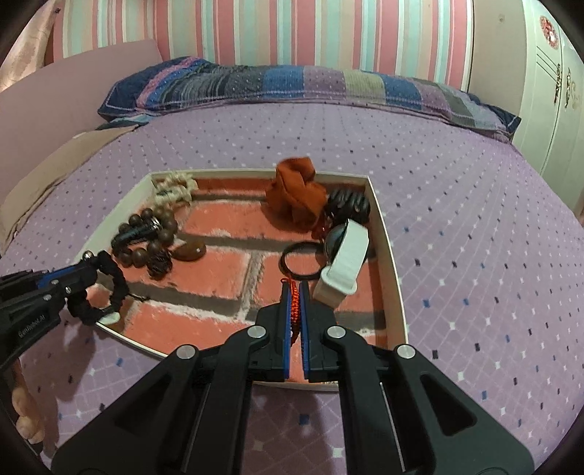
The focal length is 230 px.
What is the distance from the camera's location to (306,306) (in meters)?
0.10

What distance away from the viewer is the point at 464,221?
0.861 feet

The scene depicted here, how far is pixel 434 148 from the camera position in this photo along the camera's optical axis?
0.47 m

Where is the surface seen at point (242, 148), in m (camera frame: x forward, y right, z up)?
(0.419, -0.098, 0.166)

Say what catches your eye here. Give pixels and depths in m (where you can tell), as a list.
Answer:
- thin red cord bracelet [294, 311]
- shallow white tray [392, 263]: 0.172 m
- white band [343, 265]

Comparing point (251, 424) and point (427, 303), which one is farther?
point (427, 303)

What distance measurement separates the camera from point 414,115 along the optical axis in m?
0.72

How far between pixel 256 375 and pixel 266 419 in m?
0.09

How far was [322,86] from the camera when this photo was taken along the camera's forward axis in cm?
73.5

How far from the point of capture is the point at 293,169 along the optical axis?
234mm

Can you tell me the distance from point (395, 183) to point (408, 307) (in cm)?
21.8

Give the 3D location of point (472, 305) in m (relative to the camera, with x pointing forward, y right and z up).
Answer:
(0.168, 0.187, -0.075)

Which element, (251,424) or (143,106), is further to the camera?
(143,106)

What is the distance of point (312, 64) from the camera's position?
115.3 centimetres

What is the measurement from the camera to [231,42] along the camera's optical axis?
107.2 centimetres

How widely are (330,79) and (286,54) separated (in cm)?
69.5

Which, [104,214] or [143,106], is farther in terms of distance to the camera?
[143,106]

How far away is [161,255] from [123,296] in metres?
0.06
